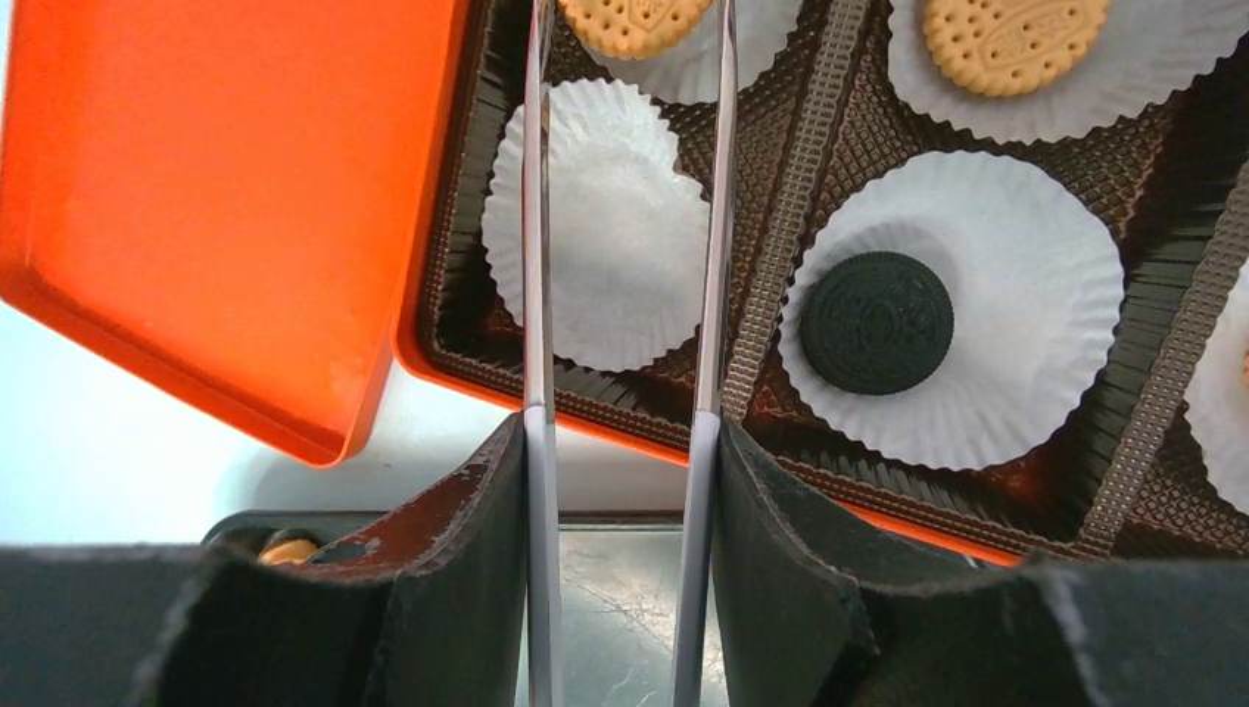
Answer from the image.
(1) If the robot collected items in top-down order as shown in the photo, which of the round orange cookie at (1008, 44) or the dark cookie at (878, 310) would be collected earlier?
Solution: the round orange cookie
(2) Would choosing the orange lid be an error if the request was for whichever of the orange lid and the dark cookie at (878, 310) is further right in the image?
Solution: yes
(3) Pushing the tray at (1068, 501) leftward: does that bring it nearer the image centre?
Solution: yes
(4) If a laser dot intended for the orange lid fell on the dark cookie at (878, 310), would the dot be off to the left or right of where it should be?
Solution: right
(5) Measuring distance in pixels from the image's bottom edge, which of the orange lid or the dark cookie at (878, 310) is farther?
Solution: the orange lid
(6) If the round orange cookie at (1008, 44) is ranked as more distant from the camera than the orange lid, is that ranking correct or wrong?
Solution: wrong
